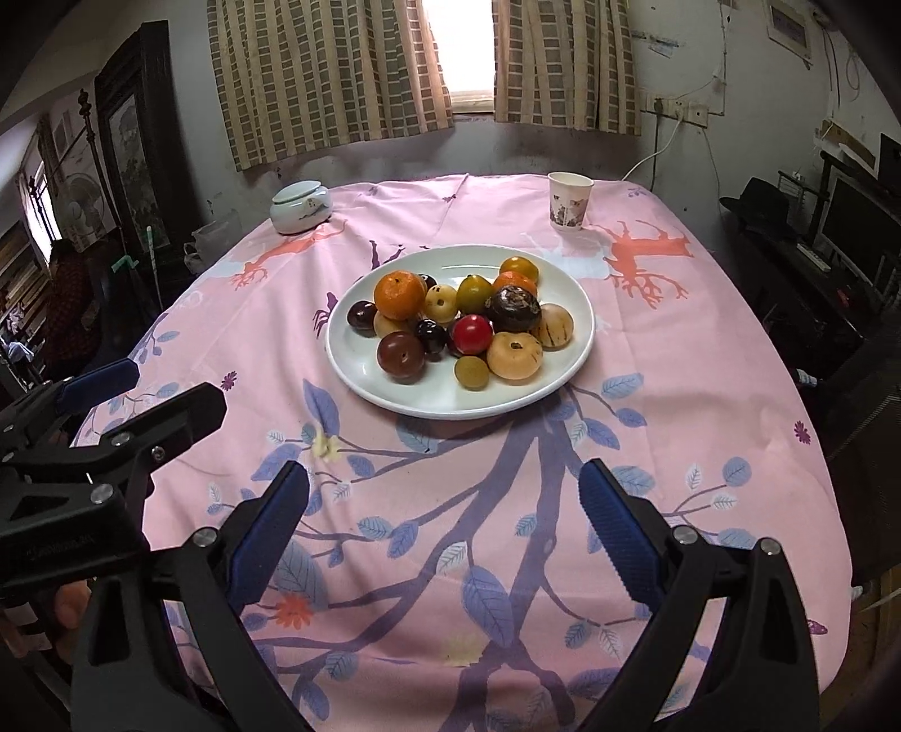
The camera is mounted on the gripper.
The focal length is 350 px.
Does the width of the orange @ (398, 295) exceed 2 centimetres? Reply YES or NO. YES
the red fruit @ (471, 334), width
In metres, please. 0.032 metres
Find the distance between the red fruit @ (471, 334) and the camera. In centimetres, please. 27.5 centimetres
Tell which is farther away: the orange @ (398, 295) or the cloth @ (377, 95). the cloth
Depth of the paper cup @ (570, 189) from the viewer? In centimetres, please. 43.4 centimetres
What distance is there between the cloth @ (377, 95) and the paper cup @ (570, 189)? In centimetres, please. 81.3 centimetres
